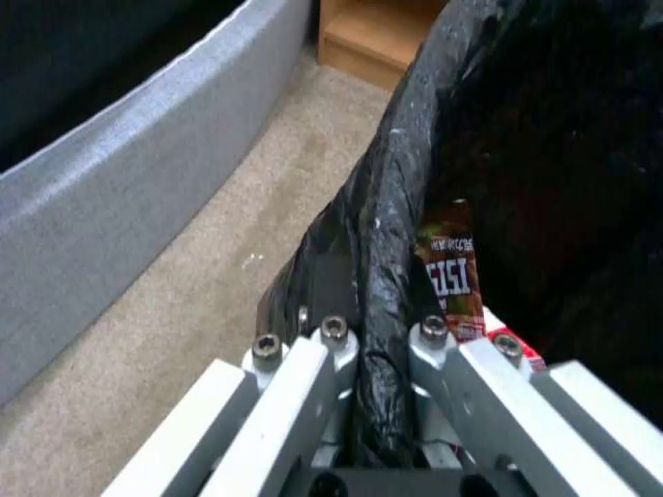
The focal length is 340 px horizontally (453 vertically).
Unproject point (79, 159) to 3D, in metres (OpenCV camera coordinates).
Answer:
(-0.274, -0.072, 0.361)

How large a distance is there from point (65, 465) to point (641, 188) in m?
0.548

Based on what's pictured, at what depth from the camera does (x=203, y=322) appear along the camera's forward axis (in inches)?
18.68

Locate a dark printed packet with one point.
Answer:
(453, 273)

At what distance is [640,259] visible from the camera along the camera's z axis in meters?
0.194

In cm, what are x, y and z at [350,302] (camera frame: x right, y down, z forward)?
(0.6, 1.3, 10.4)

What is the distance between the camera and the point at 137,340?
1.484ft

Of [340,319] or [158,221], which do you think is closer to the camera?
[340,319]

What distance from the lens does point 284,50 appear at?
66.1 centimetres

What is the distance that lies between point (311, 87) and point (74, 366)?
590 millimetres

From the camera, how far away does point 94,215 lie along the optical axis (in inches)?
15.40

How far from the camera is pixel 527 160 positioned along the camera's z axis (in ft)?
0.663

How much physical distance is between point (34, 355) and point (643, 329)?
57.9 centimetres

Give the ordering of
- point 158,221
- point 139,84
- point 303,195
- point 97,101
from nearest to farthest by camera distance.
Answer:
point 97,101 < point 139,84 < point 158,221 < point 303,195

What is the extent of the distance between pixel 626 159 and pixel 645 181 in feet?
0.041

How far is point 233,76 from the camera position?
51.4cm

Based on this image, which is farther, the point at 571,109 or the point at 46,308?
the point at 46,308

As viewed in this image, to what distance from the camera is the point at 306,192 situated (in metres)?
0.614
